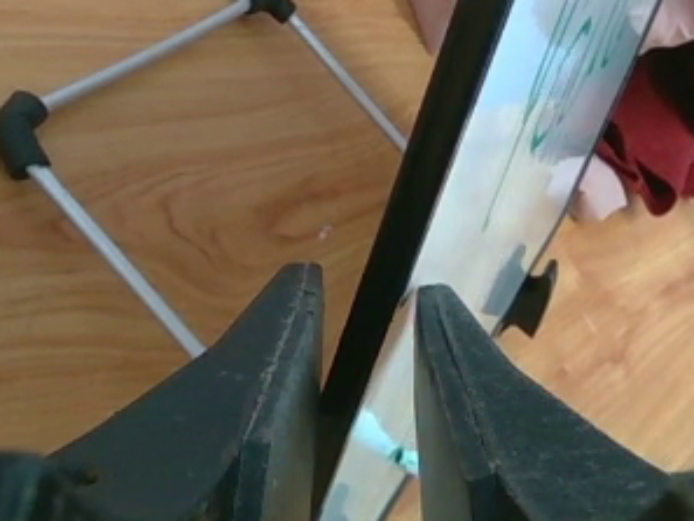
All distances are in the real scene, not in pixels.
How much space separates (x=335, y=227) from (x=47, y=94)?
116mm

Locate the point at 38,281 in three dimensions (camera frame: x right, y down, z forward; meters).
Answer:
(-0.077, 0.005, 0.255)

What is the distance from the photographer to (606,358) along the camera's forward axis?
0.48m

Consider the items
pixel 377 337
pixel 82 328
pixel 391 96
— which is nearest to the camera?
pixel 377 337

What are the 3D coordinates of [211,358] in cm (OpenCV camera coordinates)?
(-1.4, 1.0, 10.8)

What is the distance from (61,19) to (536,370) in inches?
9.29

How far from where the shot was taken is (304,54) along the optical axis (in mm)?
396

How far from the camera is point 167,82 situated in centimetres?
32.7

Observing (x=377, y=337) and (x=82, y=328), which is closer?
(x=377, y=337)

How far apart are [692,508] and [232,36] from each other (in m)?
0.35

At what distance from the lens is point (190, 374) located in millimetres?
104

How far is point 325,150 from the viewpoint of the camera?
14.83 inches

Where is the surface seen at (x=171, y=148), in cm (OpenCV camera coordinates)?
(-5.4, -3.5, 31.4)

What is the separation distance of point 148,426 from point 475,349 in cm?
3.8

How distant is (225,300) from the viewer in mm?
303

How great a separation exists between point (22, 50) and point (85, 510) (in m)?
0.27

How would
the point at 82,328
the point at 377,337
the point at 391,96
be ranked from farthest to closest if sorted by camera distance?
the point at 391,96
the point at 82,328
the point at 377,337

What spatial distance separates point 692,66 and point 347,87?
9.93 inches

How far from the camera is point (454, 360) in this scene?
0.11 meters

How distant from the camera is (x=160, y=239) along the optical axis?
0.29 meters

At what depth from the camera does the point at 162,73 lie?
0.33m

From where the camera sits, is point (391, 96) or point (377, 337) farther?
point (391, 96)
